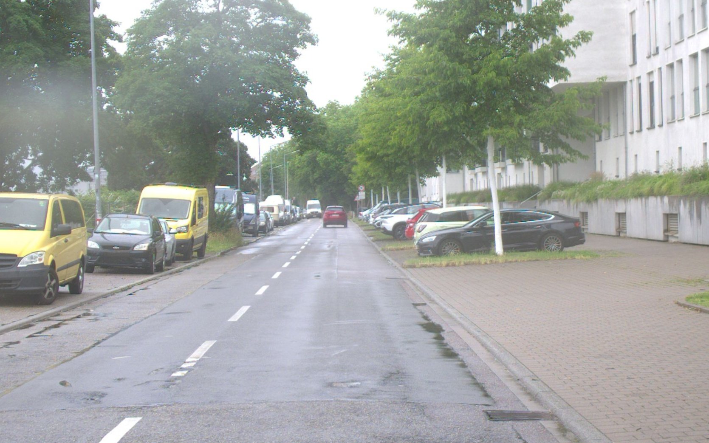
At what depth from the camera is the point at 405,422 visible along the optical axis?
32.4 feet

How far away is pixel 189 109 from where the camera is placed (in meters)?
62.4

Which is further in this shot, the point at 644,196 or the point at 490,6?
the point at 644,196

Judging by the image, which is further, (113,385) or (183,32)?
(183,32)

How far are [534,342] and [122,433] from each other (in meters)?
6.55

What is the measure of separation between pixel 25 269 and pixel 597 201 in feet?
126

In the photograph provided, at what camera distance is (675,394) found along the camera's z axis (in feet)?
35.4

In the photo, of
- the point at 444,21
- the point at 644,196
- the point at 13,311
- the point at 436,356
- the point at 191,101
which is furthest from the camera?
the point at 191,101

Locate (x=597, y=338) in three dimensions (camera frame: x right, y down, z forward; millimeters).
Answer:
(2549, 1218, 15227)

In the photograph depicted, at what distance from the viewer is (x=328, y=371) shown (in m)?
12.7

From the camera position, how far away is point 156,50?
214 feet

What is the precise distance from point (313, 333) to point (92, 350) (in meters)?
2.69

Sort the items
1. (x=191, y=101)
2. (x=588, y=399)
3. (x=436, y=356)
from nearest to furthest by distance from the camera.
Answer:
(x=588, y=399)
(x=436, y=356)
(x=191, y=101)

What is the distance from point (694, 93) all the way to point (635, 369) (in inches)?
1758

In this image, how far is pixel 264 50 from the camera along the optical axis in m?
65.7

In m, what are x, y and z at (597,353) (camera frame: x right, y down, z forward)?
(2.31, 1.25, 13.83)

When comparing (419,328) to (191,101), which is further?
(191,101)

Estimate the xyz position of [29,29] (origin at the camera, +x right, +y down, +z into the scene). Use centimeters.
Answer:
(-1636, -957, 7327)

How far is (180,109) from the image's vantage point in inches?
2407

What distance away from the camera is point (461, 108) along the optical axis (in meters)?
36.0

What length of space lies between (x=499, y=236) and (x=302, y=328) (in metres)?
23.5

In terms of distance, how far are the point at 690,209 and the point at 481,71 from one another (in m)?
9.88

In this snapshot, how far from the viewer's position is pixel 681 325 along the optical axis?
16000 millimetres
